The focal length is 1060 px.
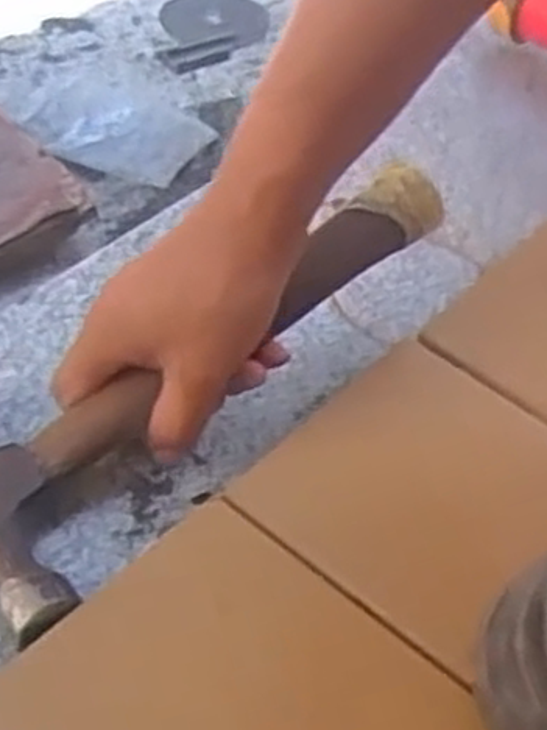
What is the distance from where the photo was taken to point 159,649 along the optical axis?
0.426 metres

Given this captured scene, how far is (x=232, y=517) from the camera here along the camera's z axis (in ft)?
1.534

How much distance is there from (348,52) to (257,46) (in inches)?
20.54

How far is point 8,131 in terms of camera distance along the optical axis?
2.397ft

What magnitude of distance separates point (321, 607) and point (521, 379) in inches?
7.39

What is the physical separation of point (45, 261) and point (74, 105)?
0.568 ft

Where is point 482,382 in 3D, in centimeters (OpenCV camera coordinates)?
(10.9, 1.0, 56.3)

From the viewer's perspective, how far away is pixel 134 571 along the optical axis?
1.456 ft

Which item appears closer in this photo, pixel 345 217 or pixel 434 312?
pixel 345 217

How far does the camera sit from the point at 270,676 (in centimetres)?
43.1

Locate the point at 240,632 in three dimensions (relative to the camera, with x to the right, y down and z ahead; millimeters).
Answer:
(-14, 112, 438)

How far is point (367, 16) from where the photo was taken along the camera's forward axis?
0.410 meters

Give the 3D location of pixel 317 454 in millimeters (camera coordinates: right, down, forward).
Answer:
(21, 43, 507)

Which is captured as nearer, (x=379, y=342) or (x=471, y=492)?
(x=471, y=492)

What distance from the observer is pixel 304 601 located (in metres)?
0.451

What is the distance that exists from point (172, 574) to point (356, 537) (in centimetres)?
8.8

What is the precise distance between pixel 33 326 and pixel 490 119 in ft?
1.125

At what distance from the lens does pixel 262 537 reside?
46.5cm

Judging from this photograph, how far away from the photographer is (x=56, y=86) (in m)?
0.845

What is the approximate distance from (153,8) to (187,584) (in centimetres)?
64.1
